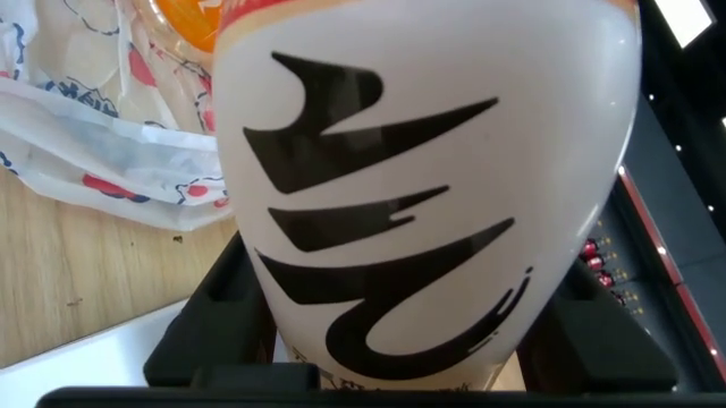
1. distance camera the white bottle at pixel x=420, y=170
5.3 centimeters
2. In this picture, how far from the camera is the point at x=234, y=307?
7.8 centimeters
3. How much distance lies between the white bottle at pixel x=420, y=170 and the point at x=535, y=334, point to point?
5.5 centimeters
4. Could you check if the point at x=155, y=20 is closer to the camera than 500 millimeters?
yes
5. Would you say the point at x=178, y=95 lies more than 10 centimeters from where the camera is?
yes
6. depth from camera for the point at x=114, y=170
15.5 centimeters
